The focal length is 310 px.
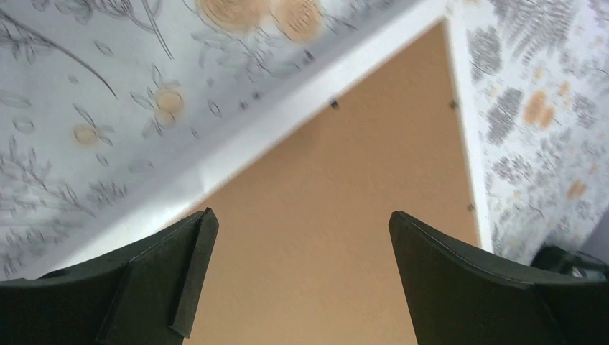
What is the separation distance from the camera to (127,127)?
0.516ft

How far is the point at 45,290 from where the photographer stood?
2.08 inches

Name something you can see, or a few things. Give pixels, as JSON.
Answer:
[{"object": "backing board", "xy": [345, 187]}]

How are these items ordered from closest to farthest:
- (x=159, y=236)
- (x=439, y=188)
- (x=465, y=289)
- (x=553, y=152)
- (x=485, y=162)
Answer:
(x=465, y=289) → (x=159, y=236) → (x=439, y=188) → (x=485, y=162) → (x=553, y=152)

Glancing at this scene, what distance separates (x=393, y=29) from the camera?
0.193 m

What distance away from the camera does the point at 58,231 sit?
15.9 centimetres

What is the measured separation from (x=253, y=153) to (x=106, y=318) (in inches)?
4.77

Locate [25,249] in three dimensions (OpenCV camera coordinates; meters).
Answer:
(-0.142, 0.037, 0.155)

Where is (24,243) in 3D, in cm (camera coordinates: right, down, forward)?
(-14.2, 3.4, 15.4)

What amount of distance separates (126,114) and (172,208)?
55 mm

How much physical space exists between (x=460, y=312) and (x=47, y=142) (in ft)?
0.597

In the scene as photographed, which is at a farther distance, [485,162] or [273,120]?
[485,162]

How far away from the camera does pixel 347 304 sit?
26.9 cm

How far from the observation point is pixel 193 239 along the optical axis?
0.121m

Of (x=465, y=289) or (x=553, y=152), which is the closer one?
(x=465, y=289)

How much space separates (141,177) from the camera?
0.557 feet

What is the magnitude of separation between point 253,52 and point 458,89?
163 mm

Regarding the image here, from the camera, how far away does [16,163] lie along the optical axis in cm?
14.1
